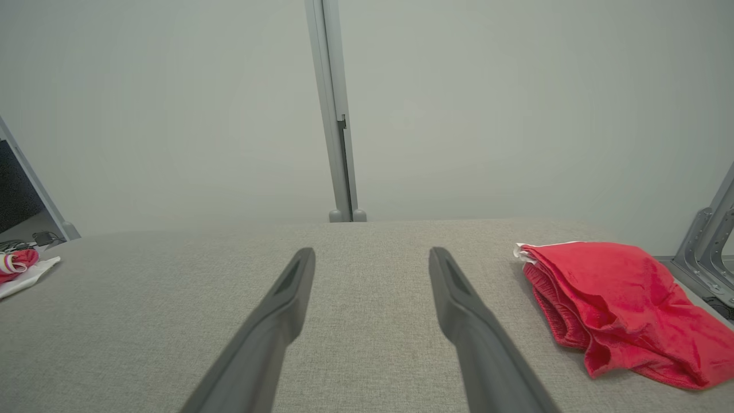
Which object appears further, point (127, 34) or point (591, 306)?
point (127, 34)

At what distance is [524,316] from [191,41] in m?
0.860

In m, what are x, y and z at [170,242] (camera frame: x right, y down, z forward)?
(-0.340, 0.022, 0.489)

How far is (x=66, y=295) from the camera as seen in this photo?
37.1 cm

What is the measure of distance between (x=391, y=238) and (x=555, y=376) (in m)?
0.266

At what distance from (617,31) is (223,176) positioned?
1007 millimetres

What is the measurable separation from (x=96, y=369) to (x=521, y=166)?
0.858 meters

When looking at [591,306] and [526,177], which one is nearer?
[591,306]

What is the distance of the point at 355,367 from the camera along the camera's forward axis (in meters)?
0.248

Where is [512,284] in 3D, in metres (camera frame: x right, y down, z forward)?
(0.170, 0.063, 0.325)

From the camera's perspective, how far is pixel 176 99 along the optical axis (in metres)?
0.720

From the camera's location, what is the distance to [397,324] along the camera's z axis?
284 mm

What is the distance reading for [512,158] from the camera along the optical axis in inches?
28.12

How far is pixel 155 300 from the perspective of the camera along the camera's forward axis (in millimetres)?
342

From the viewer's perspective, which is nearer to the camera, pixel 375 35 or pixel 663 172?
pixel 375 35

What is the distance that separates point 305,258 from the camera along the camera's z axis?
0.097 metres

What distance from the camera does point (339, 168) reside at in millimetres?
783

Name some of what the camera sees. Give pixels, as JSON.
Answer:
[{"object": "folded red garment", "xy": [619, 304]}]
